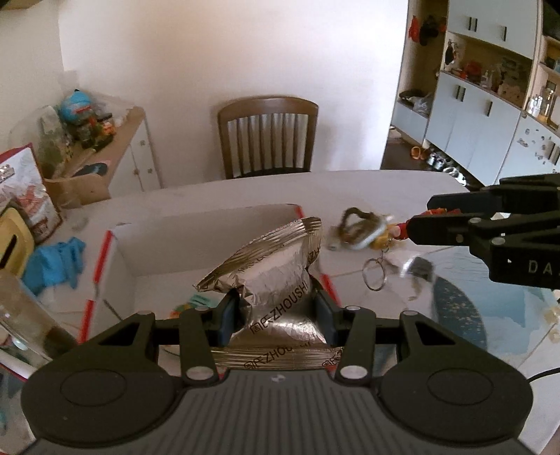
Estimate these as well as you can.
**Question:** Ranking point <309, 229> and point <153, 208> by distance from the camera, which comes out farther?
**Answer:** point <153, 208>

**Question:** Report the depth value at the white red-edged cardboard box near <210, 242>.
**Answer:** ~14.8in

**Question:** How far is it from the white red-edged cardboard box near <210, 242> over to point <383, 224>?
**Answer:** ~11.2in

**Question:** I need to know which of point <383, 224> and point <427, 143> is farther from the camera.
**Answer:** point <427, 143>

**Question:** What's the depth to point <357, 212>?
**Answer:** ~17.5in

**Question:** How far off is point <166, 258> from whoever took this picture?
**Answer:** ~14.9in

